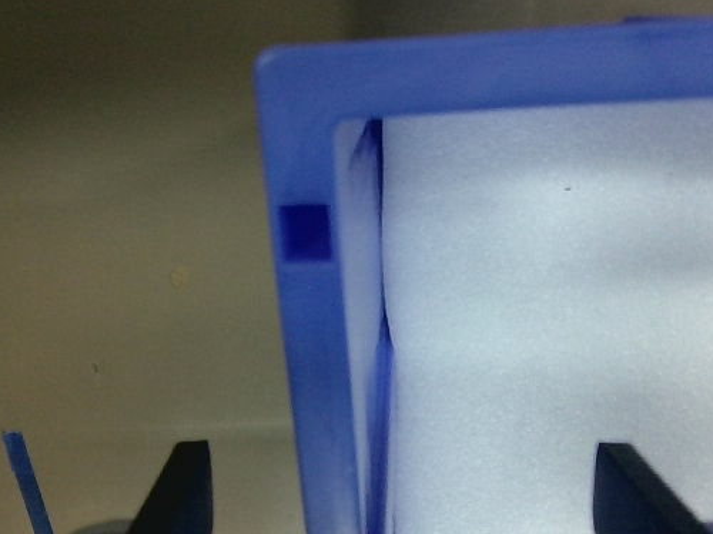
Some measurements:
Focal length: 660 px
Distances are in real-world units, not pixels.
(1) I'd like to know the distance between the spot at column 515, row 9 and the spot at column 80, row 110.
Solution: 15.7cm
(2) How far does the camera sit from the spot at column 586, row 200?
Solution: 22.6cm
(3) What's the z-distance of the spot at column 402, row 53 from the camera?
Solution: 9.6cm
